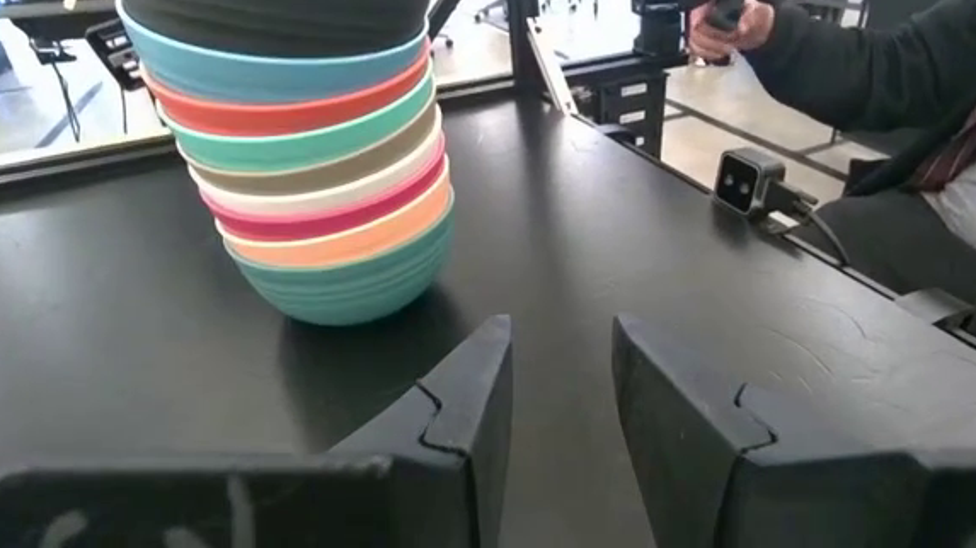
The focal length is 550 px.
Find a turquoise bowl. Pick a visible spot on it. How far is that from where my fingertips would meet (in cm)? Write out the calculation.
Where the fingertips would meet: pixel (564, 343), depth ≈ 11.0 cm
Turquoise bowl: pixel (348, 293), depth ≈ 33.4 cm
Ahead = object depth - fingertip depth = 33.4 - 11.0 = 22.4 cm
Right of the fingertips ≈ -11.0 cm
Down from the fingertips ≈ 0.9 cm
Straight-line distance = sqrt(ahead^2 + right^2 + down^2) = sqrt(22.4^2 + (-11.0)^2 + 0.9^2) = 25.0 cm
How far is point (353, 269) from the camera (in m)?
0.32
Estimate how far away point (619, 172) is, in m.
0.55
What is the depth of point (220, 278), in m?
0.44
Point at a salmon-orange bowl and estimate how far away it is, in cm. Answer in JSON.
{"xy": [367, 240], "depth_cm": 31.7}
